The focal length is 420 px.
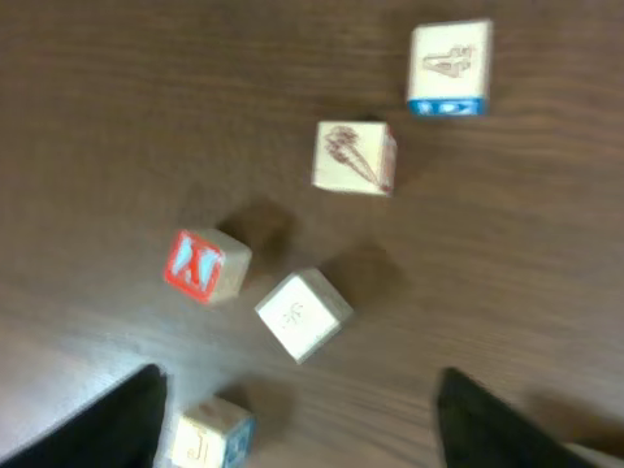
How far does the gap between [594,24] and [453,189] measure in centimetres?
9.0

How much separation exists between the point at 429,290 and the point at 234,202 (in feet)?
0.38

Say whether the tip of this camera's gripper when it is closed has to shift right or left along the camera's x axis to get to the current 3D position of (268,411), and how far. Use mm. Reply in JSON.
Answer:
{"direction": "left", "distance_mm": 22}

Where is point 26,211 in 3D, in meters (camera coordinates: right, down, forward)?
(-0.207, -0.017, 0.298)

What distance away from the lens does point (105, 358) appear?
27.7cm

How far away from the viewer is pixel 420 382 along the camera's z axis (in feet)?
0.69

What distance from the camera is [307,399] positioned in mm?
231

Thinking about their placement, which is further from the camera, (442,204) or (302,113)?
(302,113)

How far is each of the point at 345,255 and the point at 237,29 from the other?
0.14 metres

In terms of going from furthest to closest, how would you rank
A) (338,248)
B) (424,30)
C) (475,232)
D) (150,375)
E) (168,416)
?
(168,416)
(338,248)
(475,232)
(424,30)
(150,375)

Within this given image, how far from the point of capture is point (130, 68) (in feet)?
0.87

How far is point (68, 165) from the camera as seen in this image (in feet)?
0.93

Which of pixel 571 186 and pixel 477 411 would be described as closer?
pixel 477 411

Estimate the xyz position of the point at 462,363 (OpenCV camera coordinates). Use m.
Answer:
(0.072, 0.062, 0.204)

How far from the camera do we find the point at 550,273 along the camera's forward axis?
0.19 meters

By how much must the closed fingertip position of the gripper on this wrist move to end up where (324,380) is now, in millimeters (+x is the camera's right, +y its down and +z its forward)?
(10, 44, 133)

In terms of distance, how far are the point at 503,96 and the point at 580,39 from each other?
3.7cm

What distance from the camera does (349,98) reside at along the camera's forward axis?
219 mm

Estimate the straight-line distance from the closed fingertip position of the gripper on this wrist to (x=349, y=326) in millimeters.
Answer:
130

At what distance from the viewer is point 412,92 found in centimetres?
17.9

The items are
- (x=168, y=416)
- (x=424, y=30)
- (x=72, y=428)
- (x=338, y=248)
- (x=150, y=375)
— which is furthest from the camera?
(x=168, y=416)

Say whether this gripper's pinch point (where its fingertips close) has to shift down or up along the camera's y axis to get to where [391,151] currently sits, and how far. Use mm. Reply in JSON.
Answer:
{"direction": "up", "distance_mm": 74}

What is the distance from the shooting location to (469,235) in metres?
0.20

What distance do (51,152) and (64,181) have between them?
0.02 m

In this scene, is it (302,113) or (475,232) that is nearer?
(475,232)

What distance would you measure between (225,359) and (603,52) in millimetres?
241

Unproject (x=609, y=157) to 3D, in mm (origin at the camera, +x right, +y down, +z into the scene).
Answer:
(127, -33, 183)
